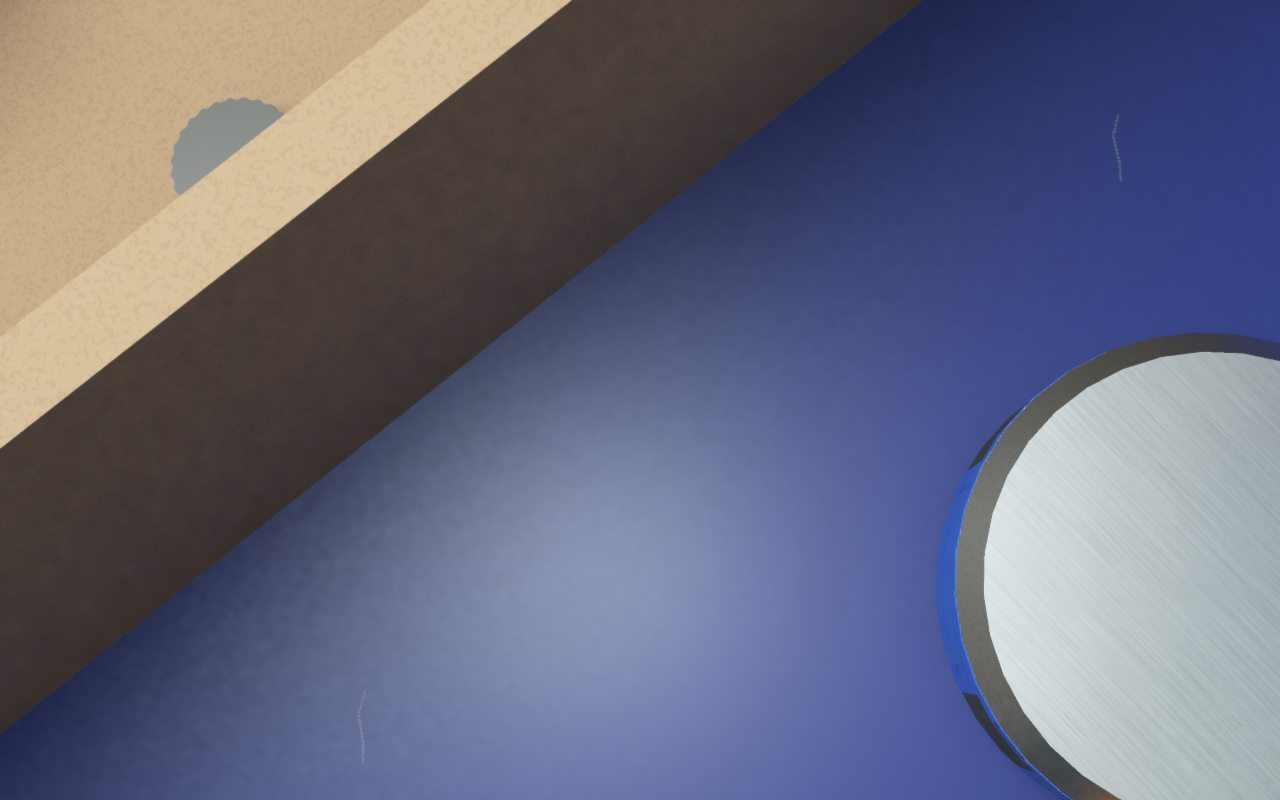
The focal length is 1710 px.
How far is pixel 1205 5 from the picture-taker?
12.90 inches

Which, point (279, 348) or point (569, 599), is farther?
point (569, 599)

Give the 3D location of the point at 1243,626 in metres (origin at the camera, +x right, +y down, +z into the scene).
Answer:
(0.098, 0.037, 0.277)

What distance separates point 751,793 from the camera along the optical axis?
0.311 metres

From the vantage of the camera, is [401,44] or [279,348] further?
[279,348]

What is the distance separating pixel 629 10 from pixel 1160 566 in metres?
0.128

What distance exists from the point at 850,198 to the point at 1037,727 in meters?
0.107

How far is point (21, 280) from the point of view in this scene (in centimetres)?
32.9

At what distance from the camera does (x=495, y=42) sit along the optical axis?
20.8cm

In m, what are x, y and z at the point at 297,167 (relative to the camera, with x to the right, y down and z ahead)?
(-0.042, -0.028, 0.207)

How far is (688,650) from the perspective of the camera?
315 millimetres

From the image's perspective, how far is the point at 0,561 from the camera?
238 millimetres

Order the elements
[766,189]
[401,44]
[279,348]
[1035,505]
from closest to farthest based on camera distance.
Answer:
[401,44]
[279,348]
[1035,505]
[766,189]

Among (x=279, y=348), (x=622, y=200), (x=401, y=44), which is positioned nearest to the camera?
(x=401, y=44)

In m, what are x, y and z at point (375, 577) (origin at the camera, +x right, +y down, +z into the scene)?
(-0.050, 0.033, 0.320)

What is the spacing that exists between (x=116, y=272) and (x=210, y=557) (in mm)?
120

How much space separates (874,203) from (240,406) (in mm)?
132

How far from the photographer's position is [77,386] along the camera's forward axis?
0.671 ft

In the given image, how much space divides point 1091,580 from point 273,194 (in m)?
0.149

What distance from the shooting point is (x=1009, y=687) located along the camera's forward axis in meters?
0.277

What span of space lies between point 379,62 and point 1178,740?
0.545 ft

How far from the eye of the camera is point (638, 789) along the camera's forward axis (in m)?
0.312
